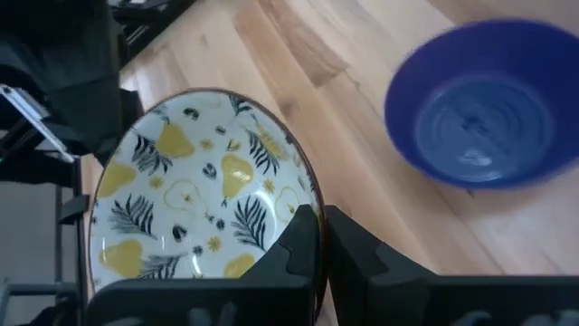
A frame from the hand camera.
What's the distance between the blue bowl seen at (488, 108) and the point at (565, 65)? About 4.7cm
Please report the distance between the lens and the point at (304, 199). About 12.5cm
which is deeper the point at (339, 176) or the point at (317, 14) The point at (317, 14)
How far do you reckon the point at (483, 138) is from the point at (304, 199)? About 16.2cm
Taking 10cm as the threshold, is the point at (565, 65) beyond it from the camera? Yep
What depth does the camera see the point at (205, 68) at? About 38.4cm
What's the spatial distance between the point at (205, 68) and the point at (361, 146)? About 24.3cm
